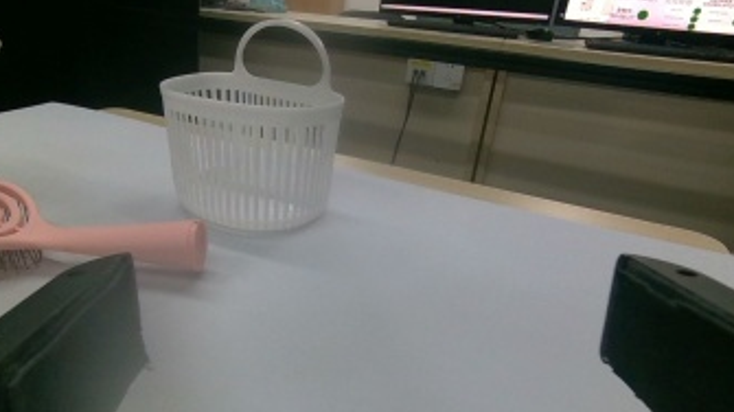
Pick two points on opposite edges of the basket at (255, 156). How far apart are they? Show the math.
True size ≈ 12.6 cm
Edges: (169, 141), (341, 115)
Size in the image = sqrt((341 - 169)^2 + (141 - 115)^2) = 174 px
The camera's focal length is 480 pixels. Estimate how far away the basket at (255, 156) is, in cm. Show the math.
Distance = focal length * true size / size in the image = 480 * 12.6 / 174 = 34.8 cm
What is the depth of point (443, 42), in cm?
131.8
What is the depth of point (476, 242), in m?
0.37
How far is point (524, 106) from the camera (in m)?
1.40
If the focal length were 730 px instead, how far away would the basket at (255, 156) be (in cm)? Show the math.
Distance = focal length * true size / size in the image = 730 * 12.6 / 174 = 52.9 cm
